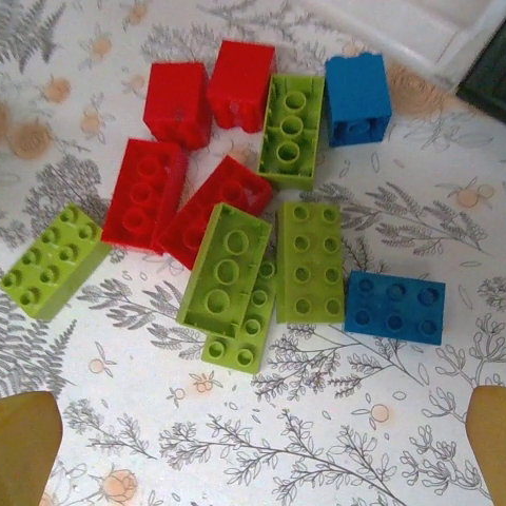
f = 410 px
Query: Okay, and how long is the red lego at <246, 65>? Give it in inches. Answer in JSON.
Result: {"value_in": 1.9}
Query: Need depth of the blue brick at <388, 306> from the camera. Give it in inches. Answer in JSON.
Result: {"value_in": 8.2}
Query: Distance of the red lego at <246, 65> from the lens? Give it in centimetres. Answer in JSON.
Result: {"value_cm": 23.3}
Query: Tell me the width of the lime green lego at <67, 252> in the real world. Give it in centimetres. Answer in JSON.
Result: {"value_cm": 3.5}
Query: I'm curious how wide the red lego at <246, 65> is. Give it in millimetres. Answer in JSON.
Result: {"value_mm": 33}
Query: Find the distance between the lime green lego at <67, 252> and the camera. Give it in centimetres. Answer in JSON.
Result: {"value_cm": 23.2}
